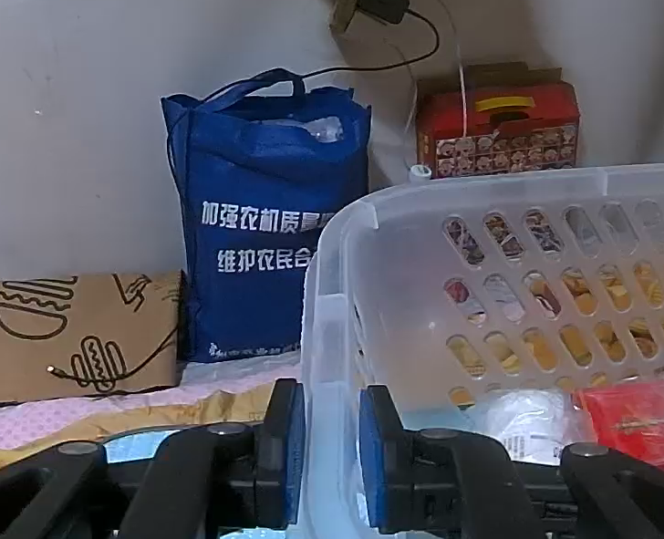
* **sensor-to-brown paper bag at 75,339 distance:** 35.2 inches.
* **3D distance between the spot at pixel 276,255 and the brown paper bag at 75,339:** 12.2 inches.
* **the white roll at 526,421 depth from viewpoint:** 9.5 inches.
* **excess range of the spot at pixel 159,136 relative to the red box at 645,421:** 25.9 inches.
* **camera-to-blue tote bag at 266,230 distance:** 33.3 inches.
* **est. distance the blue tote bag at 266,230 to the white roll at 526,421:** 24.9 inches.
